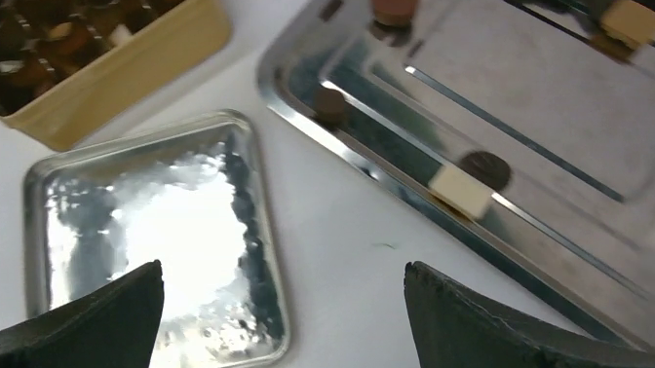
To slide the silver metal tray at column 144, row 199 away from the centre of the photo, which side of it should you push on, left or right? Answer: right
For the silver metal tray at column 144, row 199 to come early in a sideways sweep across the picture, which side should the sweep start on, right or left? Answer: left
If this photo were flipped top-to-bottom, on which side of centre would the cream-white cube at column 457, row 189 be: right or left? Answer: right
